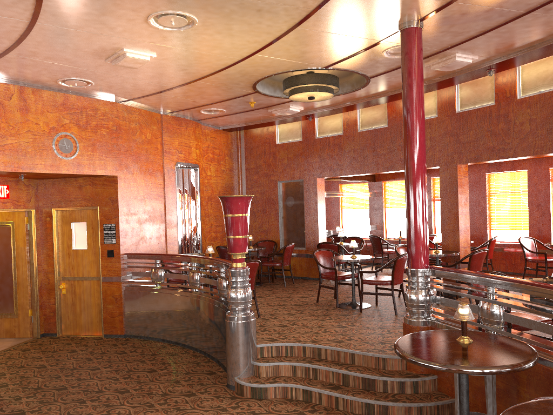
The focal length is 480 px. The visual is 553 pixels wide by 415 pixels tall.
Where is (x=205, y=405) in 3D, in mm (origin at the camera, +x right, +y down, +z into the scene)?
(-685, 1845, 4618)

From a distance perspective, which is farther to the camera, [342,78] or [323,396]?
[342,78]

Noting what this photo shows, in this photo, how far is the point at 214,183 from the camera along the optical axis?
973cm

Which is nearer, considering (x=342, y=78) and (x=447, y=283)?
(x=447, y=283)

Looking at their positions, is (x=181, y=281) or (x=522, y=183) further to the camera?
(x=522, y=183)

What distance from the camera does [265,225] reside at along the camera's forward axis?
10378 mm

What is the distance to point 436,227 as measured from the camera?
10.9 metres

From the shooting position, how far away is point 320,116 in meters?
8.95

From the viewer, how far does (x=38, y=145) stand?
20.7 feet

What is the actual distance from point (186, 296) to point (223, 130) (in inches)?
180

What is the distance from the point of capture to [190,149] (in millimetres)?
8790

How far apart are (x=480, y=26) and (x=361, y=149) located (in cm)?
418

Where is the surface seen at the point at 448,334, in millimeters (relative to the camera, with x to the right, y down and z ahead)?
(1195, 833, 3326)

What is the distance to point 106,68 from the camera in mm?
5685

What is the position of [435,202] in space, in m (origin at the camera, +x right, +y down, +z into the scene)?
(3.60, -0.27, 10.85)

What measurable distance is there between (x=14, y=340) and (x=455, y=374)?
6536 millimetres

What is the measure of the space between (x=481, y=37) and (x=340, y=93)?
8.57 ft

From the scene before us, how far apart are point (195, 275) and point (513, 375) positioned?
4080 mm

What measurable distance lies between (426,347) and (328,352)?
6.99 ft

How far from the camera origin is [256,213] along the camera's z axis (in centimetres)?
1050

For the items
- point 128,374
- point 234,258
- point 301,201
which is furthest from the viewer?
point 301,201

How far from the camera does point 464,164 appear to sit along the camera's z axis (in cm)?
728

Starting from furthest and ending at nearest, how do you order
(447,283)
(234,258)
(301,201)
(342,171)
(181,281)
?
(301,201) > (342,171) > (181,281) > (234,258) > (447,283)
